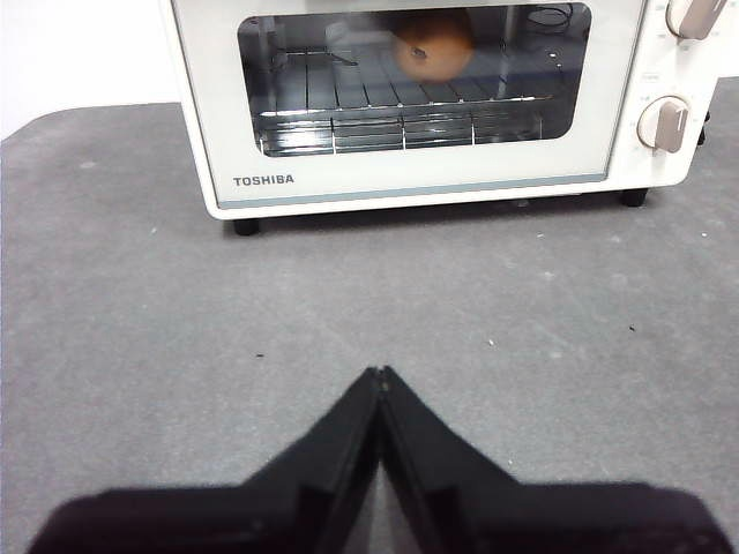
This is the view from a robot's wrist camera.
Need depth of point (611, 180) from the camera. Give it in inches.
Close to 15.7 inches.
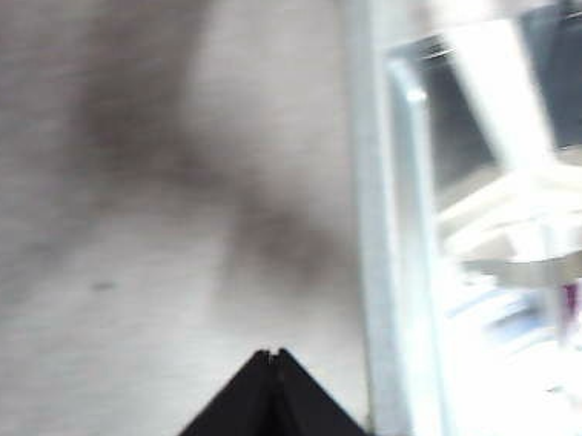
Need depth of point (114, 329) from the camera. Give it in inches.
Close to 7.2 inches.
